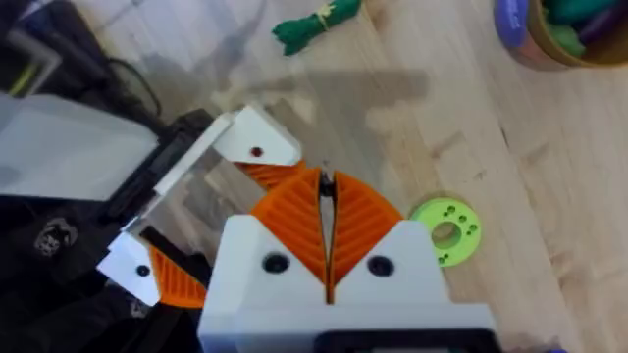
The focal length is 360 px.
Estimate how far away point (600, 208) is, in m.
0.459
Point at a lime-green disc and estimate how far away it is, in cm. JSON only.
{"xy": [442, 211], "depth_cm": 43.7}
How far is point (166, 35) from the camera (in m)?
0.411
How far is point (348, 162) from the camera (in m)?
0.445
